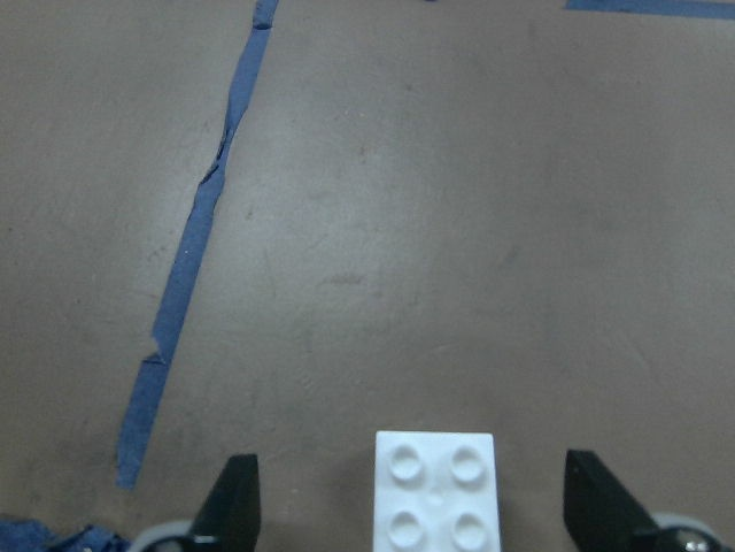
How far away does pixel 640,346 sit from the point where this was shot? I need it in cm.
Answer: Estimated at 17.3 cm.
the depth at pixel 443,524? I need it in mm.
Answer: The depth is 136 mm.
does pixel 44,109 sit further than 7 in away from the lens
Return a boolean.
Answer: True
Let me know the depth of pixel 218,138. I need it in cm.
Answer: 21.7 cm.
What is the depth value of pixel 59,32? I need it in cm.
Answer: Its depth is about 24.9 cm.
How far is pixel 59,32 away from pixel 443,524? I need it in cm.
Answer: roughly 26.7 cm
